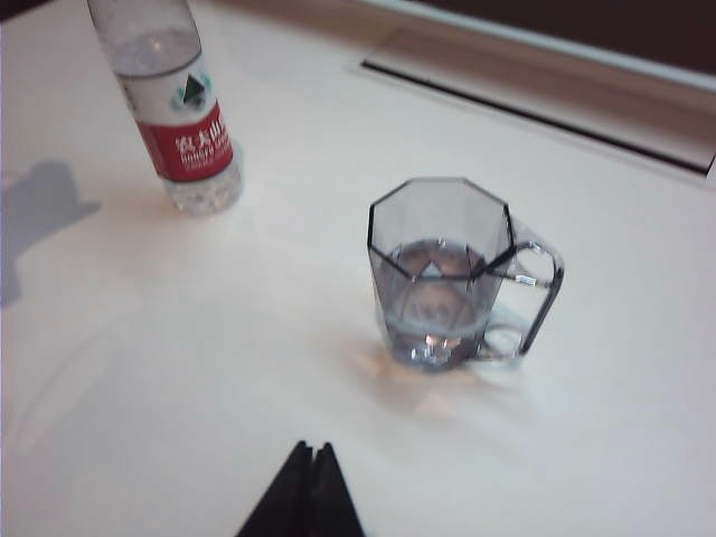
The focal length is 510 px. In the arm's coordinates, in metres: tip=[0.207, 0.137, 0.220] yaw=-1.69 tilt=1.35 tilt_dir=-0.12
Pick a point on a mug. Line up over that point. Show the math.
Mug: pixel (445, 241)
Where the gripper would land: below the picture
Gap right in the picture: about 0.055 m
Gap up in the picture: about 0.203 m
Picture right, in the arm's axes = (cos(yaw), sin(yaw)) = (cos(-1.69), sin(-1.69)) = (-0.119, -0.993)
Picture up, in the arm's axes = (-sin(yaw), cos(yaw)) = (0.993, -0.119)
Move = gap right * picture right + gap up * picture up = 0.055 * (-0.119, -0.993) + 0.203 * (0.993, -0.119) = (0.195, -0.079) m
Target = tip + move = (0.207, 0.137) + (0.195, -0.079) = (0.402, 0.058) m
Length of the move = sqrt(0.195^2 + (-0.079)^2) = 0.210 m
Lined up before moving (within 0.02 m)? 0.210 >= 0.02, so no
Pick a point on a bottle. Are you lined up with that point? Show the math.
Bottle: pixel (148, 36)
Where the gripper would land: below the picture
Gap right in the picture: about -0.138 m
Gap up in the picture: about 0.299 m
Picture right, in the arm's axes = (cos(yaw), sin(yaw)) = (cos(-1.69), sin(-1.69)) = (-0.119, -0.993)
Picture up, in the arm's axes = (-sin(yaw), cos(yaw)) = (0.993, -0.119)
Move = gap right * picture right + gap up * picture up = -0.138 * (-0.119, -0.993) + 0.299 * (0.993, -0.119) = (0.313, 0.101) m
Target = tip + move = (0.207, 0.137) + (0.313, 0.101) = (0.520, 0.238) m
Length of the move = sqrt(0.313^2 + 0.101^2) = 0.329 m
Lined up (within 0.02 m)? 0.329 >= 0.02, so no
